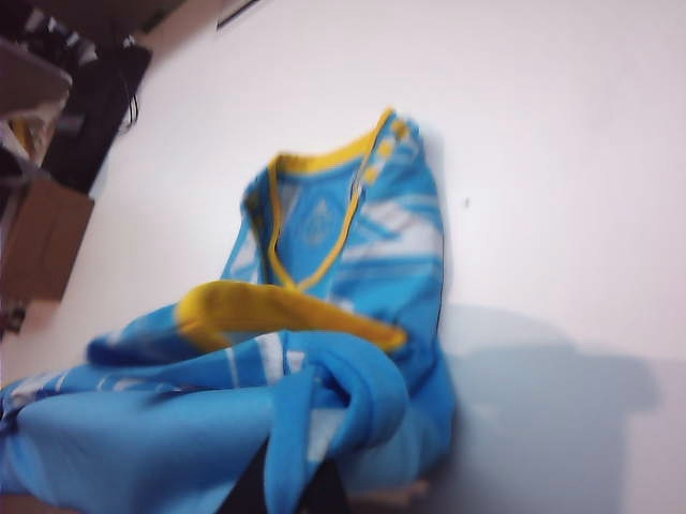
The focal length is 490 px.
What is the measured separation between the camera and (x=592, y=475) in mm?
214

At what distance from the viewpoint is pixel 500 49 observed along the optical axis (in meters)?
0.330

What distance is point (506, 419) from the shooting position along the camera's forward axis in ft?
0.809

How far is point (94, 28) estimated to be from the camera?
0.909 metres

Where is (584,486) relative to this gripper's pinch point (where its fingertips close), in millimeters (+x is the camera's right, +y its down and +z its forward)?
(112, 64, 119)

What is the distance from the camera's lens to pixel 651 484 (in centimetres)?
19.9

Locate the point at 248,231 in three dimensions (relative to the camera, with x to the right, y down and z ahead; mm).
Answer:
(-86, -20, 415)

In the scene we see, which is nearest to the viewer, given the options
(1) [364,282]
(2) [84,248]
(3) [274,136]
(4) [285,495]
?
(4) [285,495]

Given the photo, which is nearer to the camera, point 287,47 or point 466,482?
point 466,482

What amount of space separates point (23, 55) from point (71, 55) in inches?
4.32

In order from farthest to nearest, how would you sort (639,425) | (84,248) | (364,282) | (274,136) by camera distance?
(84,248), (274,136), (364,282), (639,425)

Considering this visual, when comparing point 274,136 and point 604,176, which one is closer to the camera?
point 604,176

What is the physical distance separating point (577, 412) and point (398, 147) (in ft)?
0.642

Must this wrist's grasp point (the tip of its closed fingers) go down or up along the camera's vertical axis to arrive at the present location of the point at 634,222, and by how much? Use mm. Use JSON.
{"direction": "up", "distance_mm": 53}

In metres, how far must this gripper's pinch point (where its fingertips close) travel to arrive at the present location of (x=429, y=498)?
0.196

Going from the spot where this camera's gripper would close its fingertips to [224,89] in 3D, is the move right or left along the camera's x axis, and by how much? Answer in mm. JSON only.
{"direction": "left", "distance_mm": 147}

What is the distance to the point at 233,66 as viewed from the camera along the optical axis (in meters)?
0.620

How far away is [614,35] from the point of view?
27.6cm

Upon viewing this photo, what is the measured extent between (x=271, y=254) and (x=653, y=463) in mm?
290

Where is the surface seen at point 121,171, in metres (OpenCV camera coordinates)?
(-0.364, -0.134, 0.783)

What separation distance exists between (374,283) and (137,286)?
1.327 ft

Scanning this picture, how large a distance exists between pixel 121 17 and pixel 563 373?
95.5 cm

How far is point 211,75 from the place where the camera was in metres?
0.658

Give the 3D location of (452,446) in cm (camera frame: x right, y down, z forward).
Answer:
(5.5, 10.2, 26.1)

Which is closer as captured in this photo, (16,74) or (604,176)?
(604,176)

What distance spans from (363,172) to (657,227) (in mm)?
189

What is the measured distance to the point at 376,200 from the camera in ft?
1.068
